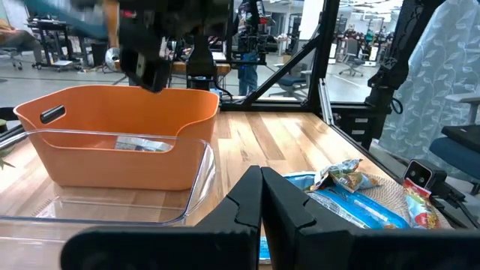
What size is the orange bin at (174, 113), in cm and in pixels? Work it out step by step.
Real span ~ 24.5 cm
Opposite edges: (32, 133), (210, 140)
Span in pixels = sqrt((210 - 32)**2 + (140 - 133)**2) = 178 px
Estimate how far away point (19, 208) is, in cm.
33.0
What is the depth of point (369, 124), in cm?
76.5
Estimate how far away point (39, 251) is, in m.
0.27
